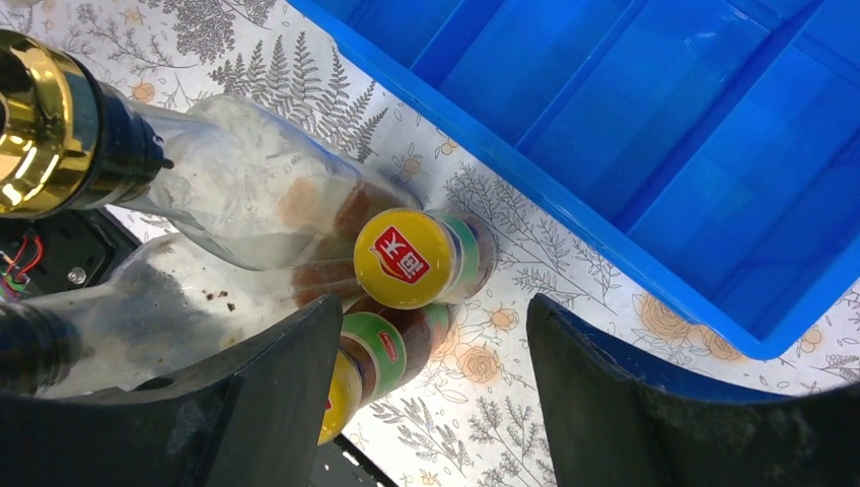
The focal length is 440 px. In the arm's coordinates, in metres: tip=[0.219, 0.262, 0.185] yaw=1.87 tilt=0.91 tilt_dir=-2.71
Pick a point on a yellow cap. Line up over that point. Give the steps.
Yellow cap: at (404, 246)
Spot straight below the gripper: (431, 302)
Offset right in the picture ~ -0.007 m
Offset up in the picture ~ 0.019 m
Picture right, in the arm's axes = (cos(yaw), sin(yaw)) = (cos(1.87), sin(1.87)) = (-0.295, 0.956)
Picture up, in the arm's axes = (-sin(yaw), cos(yaw)) = (-0.956, -0.295)
Move = offset right * picture right + offset up * picture up = -0.007 * (-0.295, 0.956) + 0.019 * (-0.956, -0.295) = (-0.016, -0.012) m
New position = tip + move = (0.219, 0.262) + (-0.016, -0.012) = (0.203, 0.250) m
Length of the move = sqrt((-0.016)**2 + (-0.012)**2) = 0.02000 m
Already lined up (within 0.02 m)? 0.02000 >= 0.02, so no
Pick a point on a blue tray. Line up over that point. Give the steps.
Blue tray: at (661, 112)
Spot straight below the gripper: (431, 302)
Offset right in the picture ~ 0.130 m
Offset up in the picture ~ 0.116 m
Picture right, in the arm's axes = (cos(yaw), sin(yaw)) = (cos(1.87), sin(1.87)) = (-0.295, 0.956)
Picture up, in the arm's axes = (-sin(yaw), cos(yaw)) = (-0.956, -0.295)
Move = offset right * picture right + offset up * picture up = 0.130 * (-0.295, 0.956) + 0.116 * (-0.956, -0.295) = (-0.149, 0.090) m
New position = tip + move = (0.219, 0.262) + (-0.149, 0.090) = (0.070, 0.352) m
Length of the move = sqrt((-0.149)**2 + 0.090**2) = 0.174 m
Already lined up (within 0.02 m)? 0.174 >= 0.02, so no
